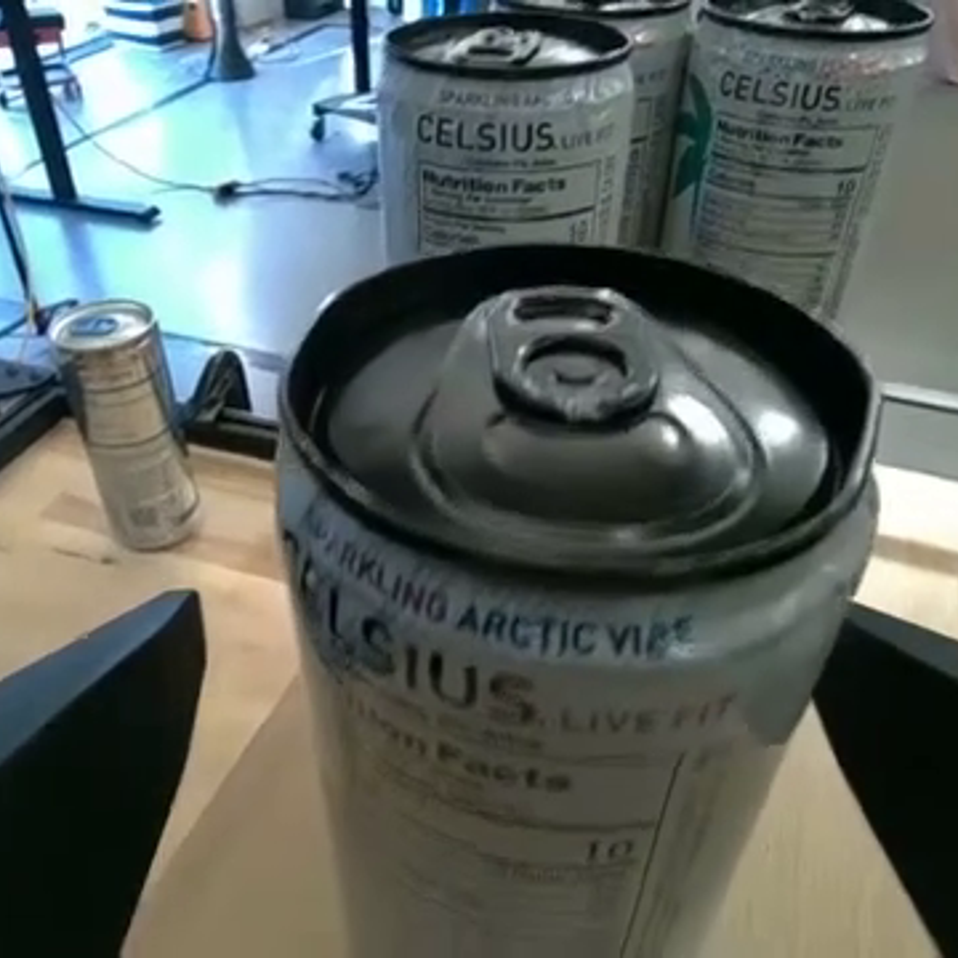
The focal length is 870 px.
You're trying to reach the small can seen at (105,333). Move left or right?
Left.
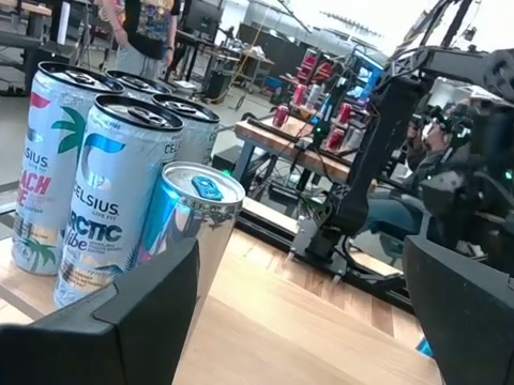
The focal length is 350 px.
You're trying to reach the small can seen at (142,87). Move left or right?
Left.
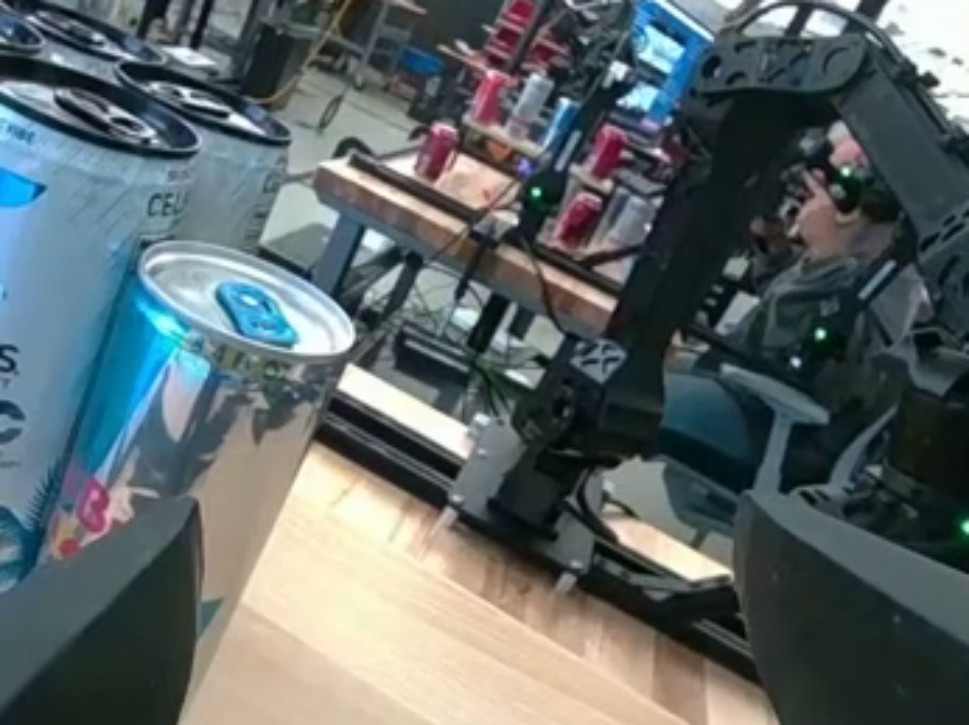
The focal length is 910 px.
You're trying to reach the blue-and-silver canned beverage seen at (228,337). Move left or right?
Left.
